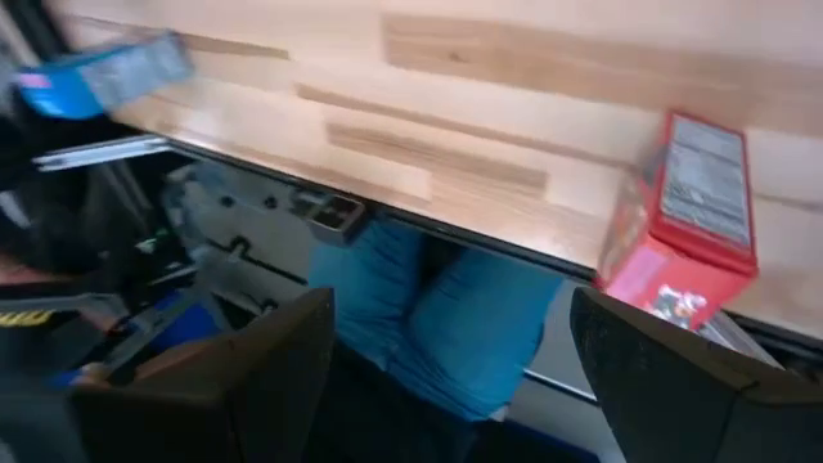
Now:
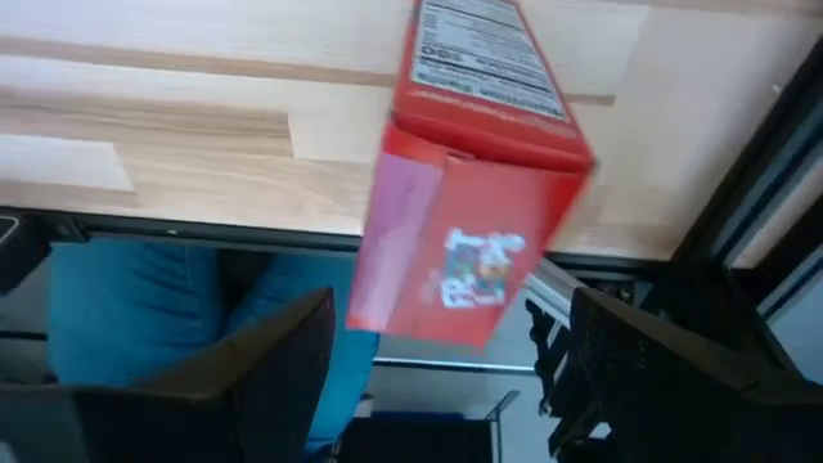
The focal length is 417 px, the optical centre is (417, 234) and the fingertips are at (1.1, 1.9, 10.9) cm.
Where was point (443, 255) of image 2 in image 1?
[655, 297]
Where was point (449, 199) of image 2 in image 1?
[667, 272]
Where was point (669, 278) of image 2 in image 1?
out of view
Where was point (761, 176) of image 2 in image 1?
out of view
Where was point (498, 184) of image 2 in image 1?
[697, 271]
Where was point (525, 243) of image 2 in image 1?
[706, 303]
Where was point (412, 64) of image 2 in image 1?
[661, 196]
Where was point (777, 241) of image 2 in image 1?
out of view
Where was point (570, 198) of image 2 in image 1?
[739, 286]
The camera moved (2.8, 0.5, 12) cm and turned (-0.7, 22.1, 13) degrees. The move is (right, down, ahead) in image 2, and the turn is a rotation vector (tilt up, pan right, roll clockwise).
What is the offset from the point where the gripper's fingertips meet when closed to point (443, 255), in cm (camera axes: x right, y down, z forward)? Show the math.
Match in image 1: (655, 297)
Lens distortion: small, but the parallax is too slight for a reliable depth
Depth: about 10.3 cm
Right of the camera = (x - centre x) * depth / focal length = (443 - 417) * 10.3 / 417 = 0.6 cm
Down from the camera = (y - centre y) * depth / focal length = (255 - 234) * 10.3 / 417 = 0.5 cm
From the fingertips = (right, down, depth) - fingertips = (0.6, 0.5, 10.3) - (1.1, 1.9, 10.9) = (-0.5, -1.4, -0.6) cm
Between the fingers? maybe
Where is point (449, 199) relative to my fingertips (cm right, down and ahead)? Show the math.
Match in image 1: (667, 272)
Lens distortion: small, but the parallax is too slight for a reliable depth
Depth: about 9.3 cm
Right of the camera = (x - centre x) * depth / focal length = (449 - 417) * 9.3 / 417 = 0.7 cm
Down from the camera = (y - centre y) * depth / focal length = (199 - 234) * 9.3 / 417 = -0.8 cm
From the fingertips = (right, down, depth) - fingertips = (0.7, -0.8, 9.3) - (1.1, 1.9, 10.9) = (-0.4, -2.7, -1.6) cm
Between the fingers? no
